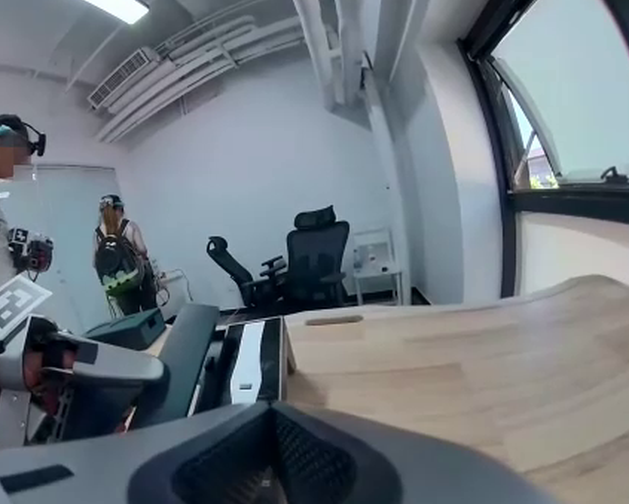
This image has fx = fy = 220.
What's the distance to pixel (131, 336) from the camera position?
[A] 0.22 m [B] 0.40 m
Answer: [B] 0.40 m
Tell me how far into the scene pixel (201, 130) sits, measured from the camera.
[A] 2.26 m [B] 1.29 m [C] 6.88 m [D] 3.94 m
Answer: [A] 2.26 m
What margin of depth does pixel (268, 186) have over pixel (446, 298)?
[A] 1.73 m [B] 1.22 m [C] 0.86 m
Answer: [C] 0.86 m
